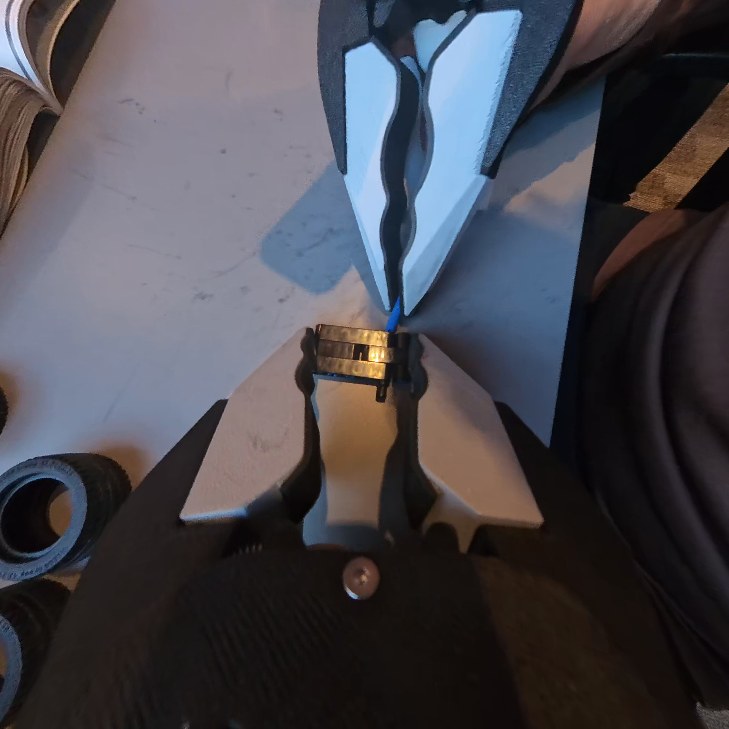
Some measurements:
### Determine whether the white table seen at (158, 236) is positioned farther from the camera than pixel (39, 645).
Yes.

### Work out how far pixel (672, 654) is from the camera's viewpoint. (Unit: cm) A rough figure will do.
20 cm.

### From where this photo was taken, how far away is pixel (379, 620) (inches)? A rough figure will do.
2 in.

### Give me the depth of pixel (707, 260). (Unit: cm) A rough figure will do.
17 cm.

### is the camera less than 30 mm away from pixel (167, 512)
No.

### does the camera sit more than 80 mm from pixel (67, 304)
Yes.

